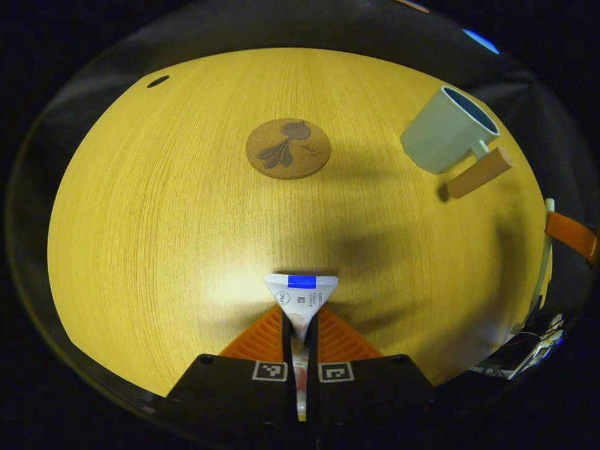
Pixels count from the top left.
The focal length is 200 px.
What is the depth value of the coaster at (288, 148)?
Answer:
18.1 centimetres
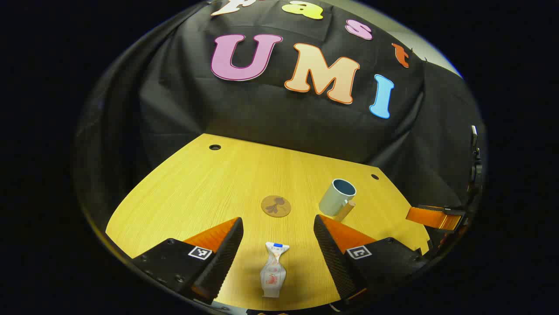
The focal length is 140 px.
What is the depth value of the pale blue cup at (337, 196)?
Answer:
31.2 centimetres
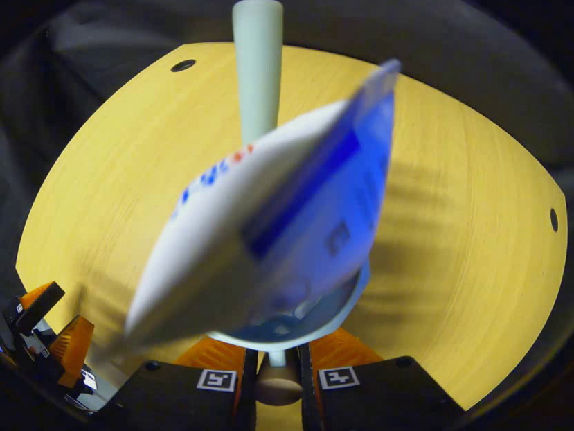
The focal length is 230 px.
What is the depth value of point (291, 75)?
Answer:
24.5 centimetres
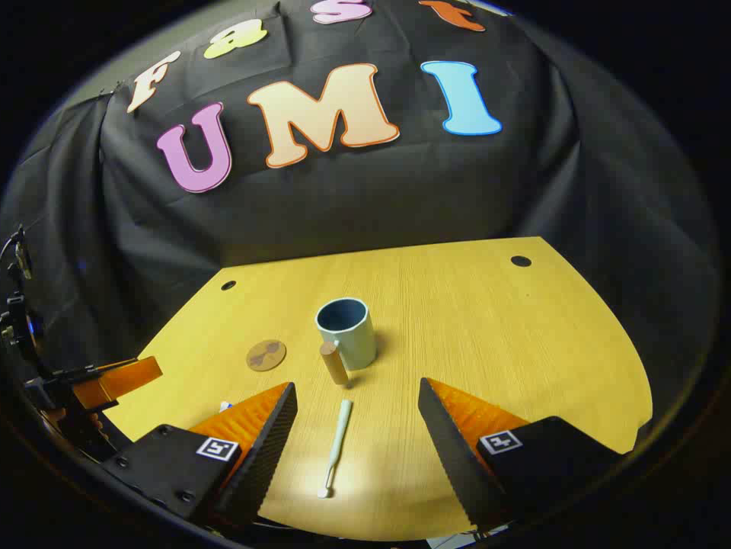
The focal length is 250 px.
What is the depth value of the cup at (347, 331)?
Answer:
29.3 centimetres
